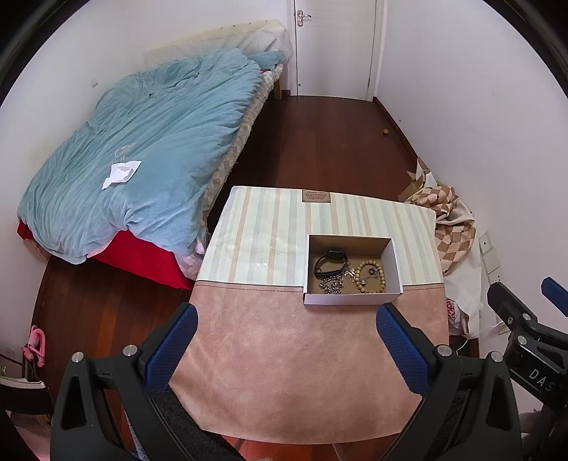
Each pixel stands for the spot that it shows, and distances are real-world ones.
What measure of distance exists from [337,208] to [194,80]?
138.7 cm

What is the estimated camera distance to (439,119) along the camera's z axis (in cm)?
91.1

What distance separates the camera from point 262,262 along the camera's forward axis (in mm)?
469

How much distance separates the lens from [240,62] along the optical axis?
42.74 inches

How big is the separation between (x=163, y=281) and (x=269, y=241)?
47.4 cm

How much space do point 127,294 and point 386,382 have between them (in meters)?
1.16

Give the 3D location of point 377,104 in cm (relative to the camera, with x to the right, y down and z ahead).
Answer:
(100.5, -148.8, 188.2)

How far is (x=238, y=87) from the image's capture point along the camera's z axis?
31.74 inches

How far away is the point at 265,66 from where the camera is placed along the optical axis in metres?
1.32

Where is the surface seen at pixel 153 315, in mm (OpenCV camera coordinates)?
(-616, 346, 835)

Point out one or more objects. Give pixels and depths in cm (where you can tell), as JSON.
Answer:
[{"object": "small open cardboard box", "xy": [396, 264], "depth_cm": 37.6}, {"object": "wooden bead bracelet", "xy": [371, 277]}, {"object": "table", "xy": [284, 355], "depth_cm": 36.2}, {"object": "black wristband", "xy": [329, 261], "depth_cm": 46.1}, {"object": "silver chain", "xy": [333, 285]}, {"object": "blue duvet", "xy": [142, 170], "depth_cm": 43.0}]

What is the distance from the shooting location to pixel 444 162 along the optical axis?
94.9 cm

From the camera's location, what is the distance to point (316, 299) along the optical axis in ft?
1.24

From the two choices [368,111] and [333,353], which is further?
[368,111]

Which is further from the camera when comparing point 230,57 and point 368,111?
point 368,111

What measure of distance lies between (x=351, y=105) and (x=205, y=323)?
2.36 metres

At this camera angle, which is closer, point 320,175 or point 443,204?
point 443,204

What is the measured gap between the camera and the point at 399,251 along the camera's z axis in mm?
468
